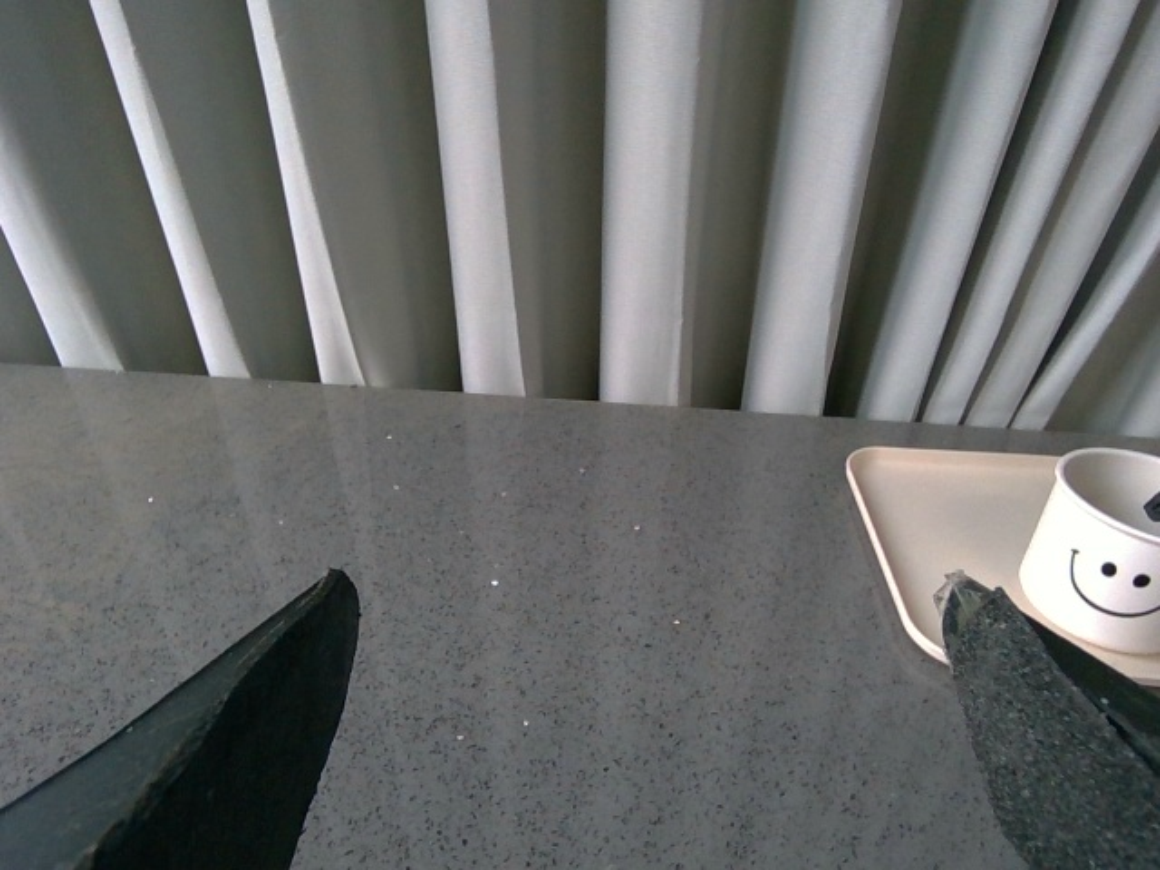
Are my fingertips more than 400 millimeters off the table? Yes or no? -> No
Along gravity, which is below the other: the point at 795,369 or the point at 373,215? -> The point at 795,369
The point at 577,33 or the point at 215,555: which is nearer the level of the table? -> The point at 215,555
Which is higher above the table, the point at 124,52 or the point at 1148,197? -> The point at 124,52
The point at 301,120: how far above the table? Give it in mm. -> 244 millimeters
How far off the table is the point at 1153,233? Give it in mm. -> 181 millimeters
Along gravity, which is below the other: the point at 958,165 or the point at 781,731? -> The point at 781,731
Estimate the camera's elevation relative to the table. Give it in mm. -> 316 millimeters
